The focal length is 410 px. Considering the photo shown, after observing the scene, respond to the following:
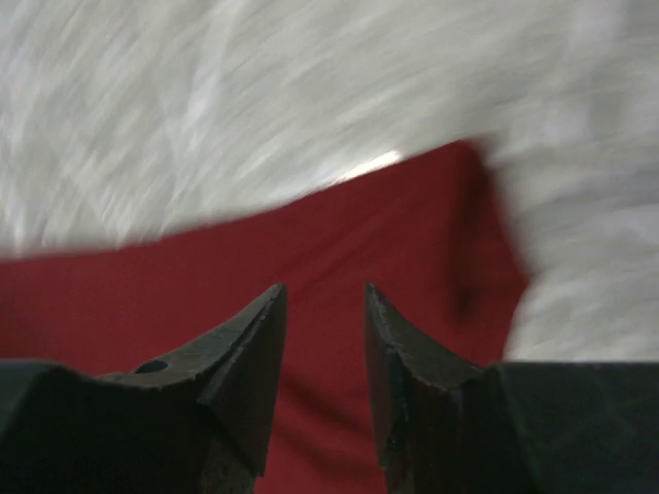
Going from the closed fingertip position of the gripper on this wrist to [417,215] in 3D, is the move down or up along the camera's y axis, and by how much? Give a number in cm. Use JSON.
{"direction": "up", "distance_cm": 3.4}

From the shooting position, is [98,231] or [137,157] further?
[98,231]

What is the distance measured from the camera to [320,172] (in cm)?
24.3

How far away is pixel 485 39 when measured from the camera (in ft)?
0.623

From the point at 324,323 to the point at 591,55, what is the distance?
198 mm

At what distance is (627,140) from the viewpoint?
0.576 ft

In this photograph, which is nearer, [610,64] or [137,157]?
[610,64]

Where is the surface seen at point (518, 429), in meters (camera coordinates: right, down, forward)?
(0.014, 0.014, 0.031)

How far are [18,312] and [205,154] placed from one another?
324mm

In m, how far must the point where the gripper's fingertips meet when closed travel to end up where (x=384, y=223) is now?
0.088

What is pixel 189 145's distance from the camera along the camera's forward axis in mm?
281

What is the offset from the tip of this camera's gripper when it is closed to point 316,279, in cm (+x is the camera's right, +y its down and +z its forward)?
(-0.8, 0.3, 10.5)

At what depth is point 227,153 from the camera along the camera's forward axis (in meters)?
0.269

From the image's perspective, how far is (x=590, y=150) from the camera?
0.598 feet

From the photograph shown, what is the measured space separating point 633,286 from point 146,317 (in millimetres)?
340

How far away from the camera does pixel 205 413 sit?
0.210 ft

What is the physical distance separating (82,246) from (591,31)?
1.307ft

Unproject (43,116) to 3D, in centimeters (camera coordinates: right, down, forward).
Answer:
(-25.2, -11.0, 34.3)

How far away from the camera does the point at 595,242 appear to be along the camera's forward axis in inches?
7.47

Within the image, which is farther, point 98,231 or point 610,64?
point 98,231

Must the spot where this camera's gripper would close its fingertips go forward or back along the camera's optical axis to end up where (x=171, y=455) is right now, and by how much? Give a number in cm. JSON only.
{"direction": "back", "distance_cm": 9.1}

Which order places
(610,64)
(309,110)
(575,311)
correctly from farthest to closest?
(309,110) → (575,311) → (610,64)

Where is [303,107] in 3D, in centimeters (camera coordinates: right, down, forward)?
(-2.0, -8.1, 23.8)

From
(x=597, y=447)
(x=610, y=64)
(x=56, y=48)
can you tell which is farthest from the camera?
(x=56, y=48)

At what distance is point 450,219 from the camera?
213mm

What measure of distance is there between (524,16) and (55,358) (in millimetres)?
498

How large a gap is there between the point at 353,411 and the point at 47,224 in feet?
1.081
